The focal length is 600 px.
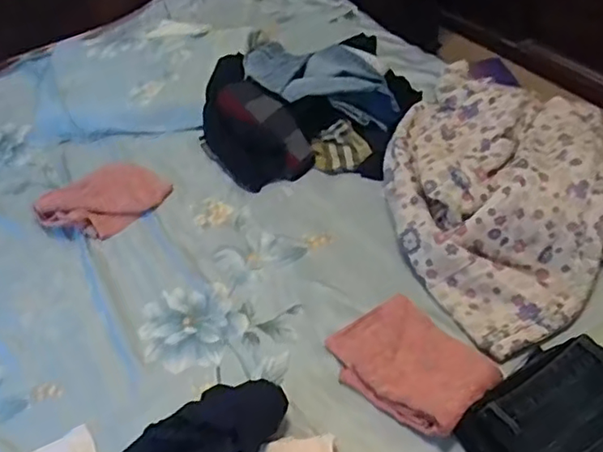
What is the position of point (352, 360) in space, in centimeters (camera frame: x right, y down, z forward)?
(8.6, 22.7, 100.8)

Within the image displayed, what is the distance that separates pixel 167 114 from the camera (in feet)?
4.99

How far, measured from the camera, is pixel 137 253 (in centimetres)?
127.9

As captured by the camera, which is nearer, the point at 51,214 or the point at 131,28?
the point at 51,214

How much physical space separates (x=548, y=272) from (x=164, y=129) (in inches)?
37.21

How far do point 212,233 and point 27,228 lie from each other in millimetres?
416

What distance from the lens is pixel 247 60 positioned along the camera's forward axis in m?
1.54

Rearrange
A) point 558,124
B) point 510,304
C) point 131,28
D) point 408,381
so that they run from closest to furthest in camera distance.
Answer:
1. point 408,381
2. point 510,304
3. point 558,124
4. point 131,28

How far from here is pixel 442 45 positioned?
248.7 cm

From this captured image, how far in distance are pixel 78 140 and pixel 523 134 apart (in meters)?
1.04

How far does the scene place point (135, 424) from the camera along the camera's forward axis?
3.284ft

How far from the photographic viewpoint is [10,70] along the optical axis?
175.0cm

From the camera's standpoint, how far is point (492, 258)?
1.11m

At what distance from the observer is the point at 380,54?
1.69 meters

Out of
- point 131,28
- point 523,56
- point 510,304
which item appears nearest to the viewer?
point 510,304

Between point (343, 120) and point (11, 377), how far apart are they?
0.89 metres

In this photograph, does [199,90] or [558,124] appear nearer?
[558,124]

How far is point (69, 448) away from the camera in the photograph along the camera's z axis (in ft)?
3.16

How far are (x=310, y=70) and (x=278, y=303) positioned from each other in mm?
645

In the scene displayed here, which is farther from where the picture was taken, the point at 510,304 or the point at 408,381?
the point at 510,304

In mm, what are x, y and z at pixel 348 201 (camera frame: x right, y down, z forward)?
(103, -54, 1309)

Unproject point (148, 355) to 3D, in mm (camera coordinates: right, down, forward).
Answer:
(-277, 235, 1090)

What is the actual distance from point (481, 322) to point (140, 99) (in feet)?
3.30
